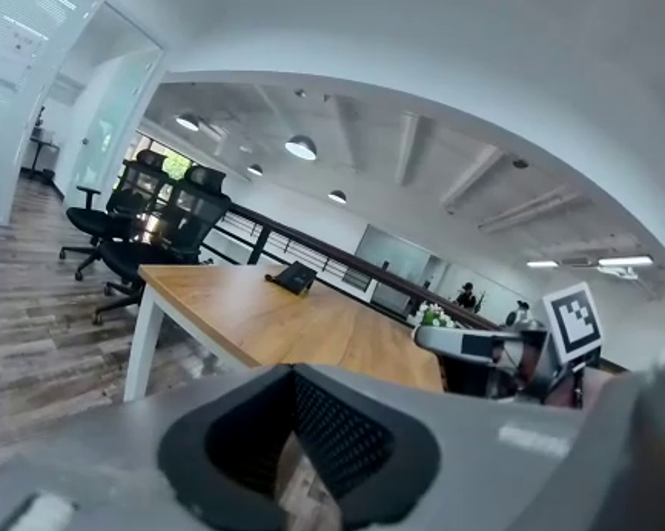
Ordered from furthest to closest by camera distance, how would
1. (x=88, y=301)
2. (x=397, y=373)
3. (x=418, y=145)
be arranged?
(x=418, y=145) → (x=88, y=301) → (x=397, y=373)

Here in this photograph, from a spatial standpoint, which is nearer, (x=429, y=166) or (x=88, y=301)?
(x=88, y=301)

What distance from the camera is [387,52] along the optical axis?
1319 mm

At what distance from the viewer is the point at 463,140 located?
3541 millimetres

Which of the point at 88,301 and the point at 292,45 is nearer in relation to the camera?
the point at 88,301

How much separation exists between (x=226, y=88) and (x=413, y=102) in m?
4.217

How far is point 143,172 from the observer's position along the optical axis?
4.936 ft

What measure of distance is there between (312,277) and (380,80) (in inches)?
54.99

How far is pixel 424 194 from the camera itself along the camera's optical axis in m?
5.773

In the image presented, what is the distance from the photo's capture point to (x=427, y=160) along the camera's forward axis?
15.211ft

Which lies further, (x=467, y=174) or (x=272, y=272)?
(x=467, y=174)

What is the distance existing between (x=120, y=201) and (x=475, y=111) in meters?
2.813

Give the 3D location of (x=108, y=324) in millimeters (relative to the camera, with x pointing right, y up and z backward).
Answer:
(-1335, -401, -990)

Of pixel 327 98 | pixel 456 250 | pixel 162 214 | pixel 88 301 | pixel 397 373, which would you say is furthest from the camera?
pixel 456 250

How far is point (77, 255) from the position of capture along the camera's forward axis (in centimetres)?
128.0

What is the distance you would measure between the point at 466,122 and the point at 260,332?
1681mm

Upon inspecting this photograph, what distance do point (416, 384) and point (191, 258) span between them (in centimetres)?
138.3

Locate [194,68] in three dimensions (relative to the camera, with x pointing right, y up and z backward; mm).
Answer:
(-1320, 2054, -1616)

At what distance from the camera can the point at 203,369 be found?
4.041 ft

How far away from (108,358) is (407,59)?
8.665 ft

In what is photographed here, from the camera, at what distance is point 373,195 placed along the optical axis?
19.444 ft

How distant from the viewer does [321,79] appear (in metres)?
1.412

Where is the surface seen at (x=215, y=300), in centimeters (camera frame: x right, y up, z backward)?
(-31.6, -10.0, -58.0)
